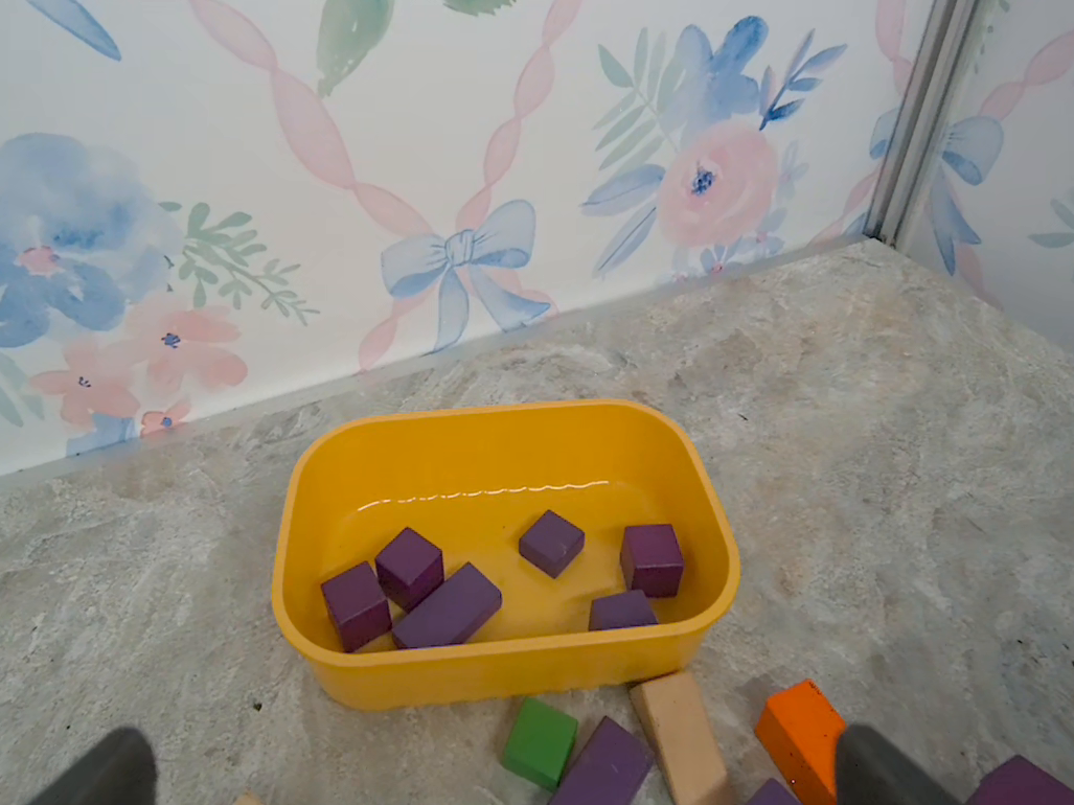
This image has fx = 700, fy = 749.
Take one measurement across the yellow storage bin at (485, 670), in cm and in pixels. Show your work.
Real size ≈ 16.4 cm
Edge pixels: (490, 408), (517, 696)
Apparent size = sqrt((517 - 490)^2 + (696 - 408)^2) = 289 px
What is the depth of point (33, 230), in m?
0.46
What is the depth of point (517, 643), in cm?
33.3
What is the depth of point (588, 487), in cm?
48.4
